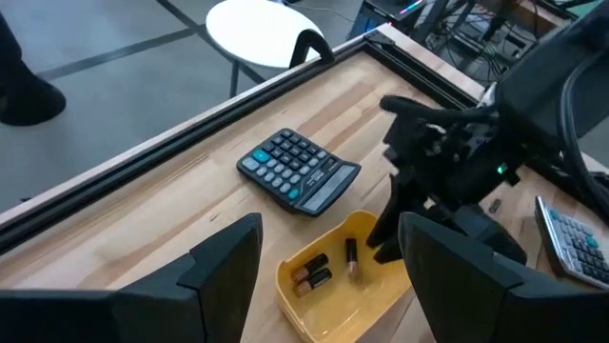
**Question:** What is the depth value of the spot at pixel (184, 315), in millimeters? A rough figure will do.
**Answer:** 51

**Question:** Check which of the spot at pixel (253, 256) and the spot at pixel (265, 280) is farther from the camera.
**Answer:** spot at pixel (265, 280)

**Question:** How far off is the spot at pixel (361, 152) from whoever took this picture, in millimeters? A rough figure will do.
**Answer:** 530

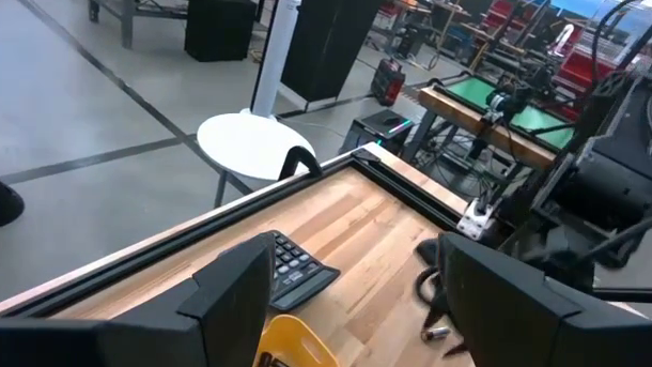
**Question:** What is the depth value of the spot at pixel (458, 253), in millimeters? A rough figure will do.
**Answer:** 92

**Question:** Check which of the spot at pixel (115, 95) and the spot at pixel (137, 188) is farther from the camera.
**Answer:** spot at pixel (115, 95)

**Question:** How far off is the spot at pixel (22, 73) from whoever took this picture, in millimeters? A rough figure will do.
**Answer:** 2279

